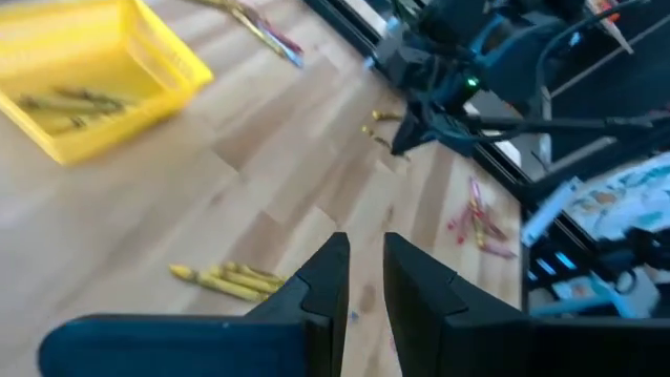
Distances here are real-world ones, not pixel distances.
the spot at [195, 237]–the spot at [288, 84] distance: 0.26 meters
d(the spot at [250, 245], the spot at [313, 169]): 0.13 meters
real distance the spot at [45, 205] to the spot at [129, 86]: 0.14 meters
